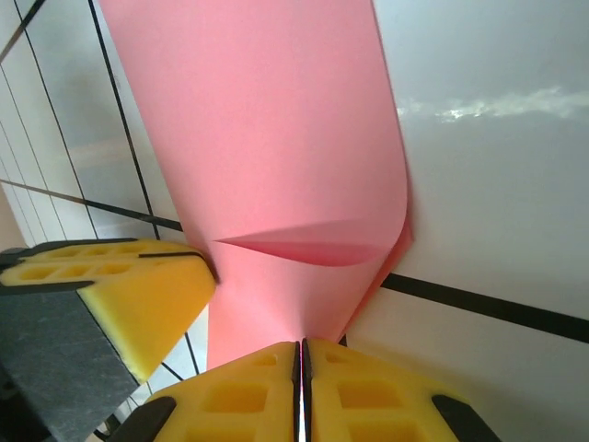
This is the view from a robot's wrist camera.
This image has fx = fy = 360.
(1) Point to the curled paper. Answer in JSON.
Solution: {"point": [267, 138]}
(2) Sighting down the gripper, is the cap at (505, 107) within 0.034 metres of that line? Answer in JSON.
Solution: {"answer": null}
